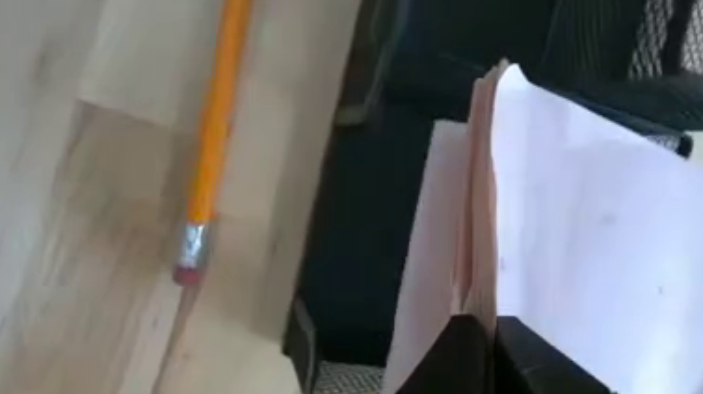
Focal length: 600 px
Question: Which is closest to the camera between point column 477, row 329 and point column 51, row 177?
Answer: point column 477, row 329

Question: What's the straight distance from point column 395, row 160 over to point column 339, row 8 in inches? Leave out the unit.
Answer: 2.1

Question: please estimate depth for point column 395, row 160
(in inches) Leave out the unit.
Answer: 8.2

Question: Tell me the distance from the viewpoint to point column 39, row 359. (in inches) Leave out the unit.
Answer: 7.7

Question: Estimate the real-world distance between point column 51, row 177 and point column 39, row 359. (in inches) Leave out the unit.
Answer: 2.2

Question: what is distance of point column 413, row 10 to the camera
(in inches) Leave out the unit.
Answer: 8.0

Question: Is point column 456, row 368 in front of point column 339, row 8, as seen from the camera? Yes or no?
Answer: yes

